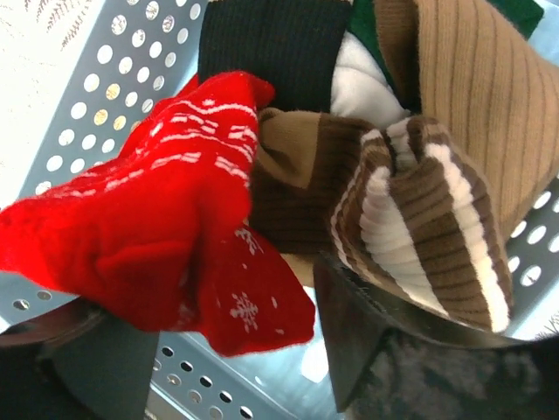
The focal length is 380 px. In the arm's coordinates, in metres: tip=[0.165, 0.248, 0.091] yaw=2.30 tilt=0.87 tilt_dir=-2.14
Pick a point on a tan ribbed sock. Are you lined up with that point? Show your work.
Tan ribbed sock: at (518, 111)
Spot straight below the gripper: (240, 260)
Gap right in the picture ~ 0.097 m
Gap up in the picture ~ 0.055 m
Picture right, in the arm's axes = (cos(yaw), sin(yaw)) = (cos(2.30), sin(2.30)) = (-0.666, 0.746)
Picture up, in the arm's axes = (-sin(yaw), cos(yaw)) = (-0.746, -0.666)
Move = gap right * picture right + gap up * picture up = 0.097 * (-0.666, 0.746) + 0.055 * (-0.746, -0.666) = (-0.106, 0.036) m
New position = tip + move = (0.165, 0.248) + (-0.106, 0.036) = (0.059, 0.284) m
Distance to move = sqrt((-0.106)**2 + 0.036**2) = 0.112 m
Lined up (within 0.02 m)? 0.112 >= 0.02, so no
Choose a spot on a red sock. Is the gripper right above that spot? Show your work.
Red sock: at (258, 311)
Spot straight below the gripper: (240, 260)
Gap right in the picture ~ 0.013 m
Gap up in the picture ~ -0.012 m
Picture right, in the arm's axes = (cos(yaw), sin(yaw)) = (cos(2.30), sin(2.30)) = (-0.666, 0.746)
Picture up, in the arm's axes = (-sin(yaw), cos(yaw)) = (-0.746, -0.666)
Move = gap right * picture right + gap up * picture up = 0.013 * (-0.666, 0.746) + (-0.012) * (-0.746, -0.666) = (0.000, 0.018) m
New position = tip + move = (0.165, 0.248) + (0.000, 0.018) = (0.165, 0.266) m
Distance to move = sqrt(0.000**2 + 0.018**2) = 0.018 m
Lined up (within 0.02 m)? 0.018 < 0.02, so yes
